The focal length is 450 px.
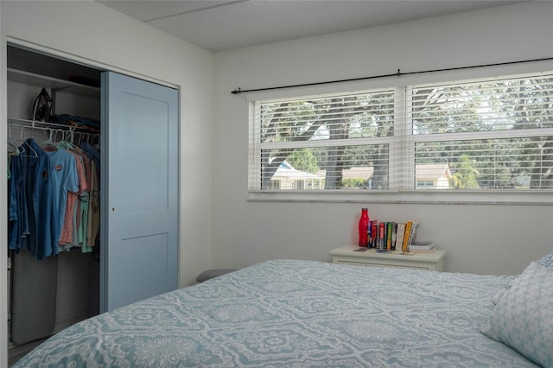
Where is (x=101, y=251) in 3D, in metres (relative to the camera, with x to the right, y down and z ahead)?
(-1.28, 0.50, 3.29)

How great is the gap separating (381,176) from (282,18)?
1.48 meters

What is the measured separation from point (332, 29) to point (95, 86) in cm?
204

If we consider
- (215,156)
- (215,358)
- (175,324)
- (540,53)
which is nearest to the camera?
(215,358)

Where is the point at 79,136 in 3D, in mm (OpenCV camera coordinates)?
(-1672, -400, 3832)

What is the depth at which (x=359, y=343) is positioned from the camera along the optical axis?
132cm

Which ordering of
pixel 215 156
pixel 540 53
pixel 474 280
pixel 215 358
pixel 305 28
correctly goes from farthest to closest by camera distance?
pixel 215 156, pixel 305 28, pixel 540 53, pixel 474 280, pixel 215 358

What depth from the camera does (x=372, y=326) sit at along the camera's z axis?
1.46 metres

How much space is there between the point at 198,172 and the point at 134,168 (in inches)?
31.1

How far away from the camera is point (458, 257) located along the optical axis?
3346 mm

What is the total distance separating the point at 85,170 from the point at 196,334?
245cm

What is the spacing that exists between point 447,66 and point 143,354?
2.99m

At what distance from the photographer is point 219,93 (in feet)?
14.2

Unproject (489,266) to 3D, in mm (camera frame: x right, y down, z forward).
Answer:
(1536, 595, 3250)

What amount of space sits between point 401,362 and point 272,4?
8.92 ft

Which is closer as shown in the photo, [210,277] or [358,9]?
[358,9]

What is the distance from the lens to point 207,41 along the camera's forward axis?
13.3 ft

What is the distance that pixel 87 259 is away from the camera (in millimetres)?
4043

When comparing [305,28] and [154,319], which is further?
[305,28]

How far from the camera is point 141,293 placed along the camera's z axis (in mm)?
3582

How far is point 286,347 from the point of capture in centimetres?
130

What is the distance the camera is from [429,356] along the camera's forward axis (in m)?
1.23
